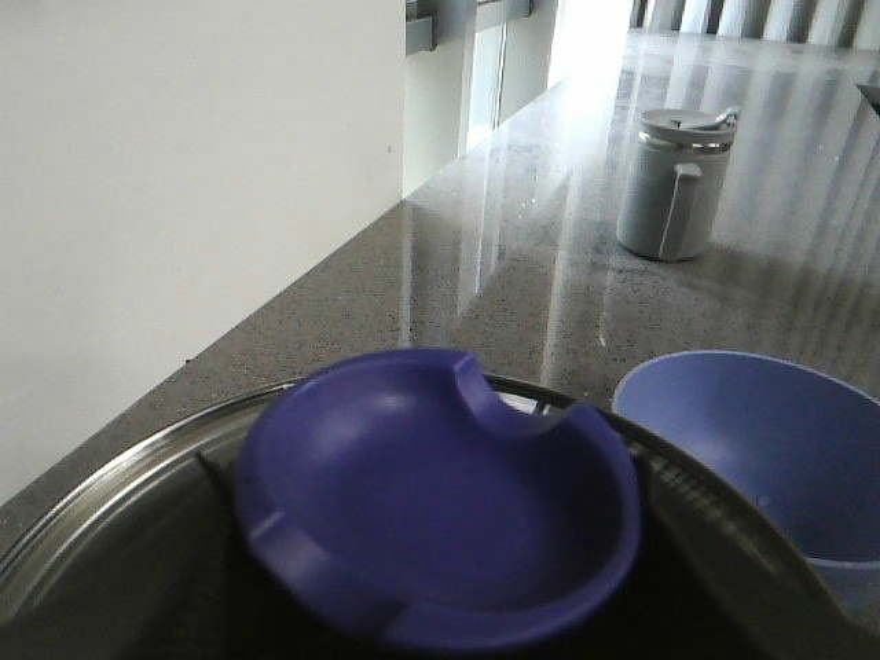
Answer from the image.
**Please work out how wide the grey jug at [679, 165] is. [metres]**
approximately 0.080 metres

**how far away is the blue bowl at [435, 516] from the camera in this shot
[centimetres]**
approximately 10.8 centimetres

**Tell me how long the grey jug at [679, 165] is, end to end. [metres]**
approximately 0.136 metres

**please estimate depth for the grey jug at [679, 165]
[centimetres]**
approximately 58.5 centimetres

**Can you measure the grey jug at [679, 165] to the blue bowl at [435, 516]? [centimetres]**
approximately 54.1 centimetres

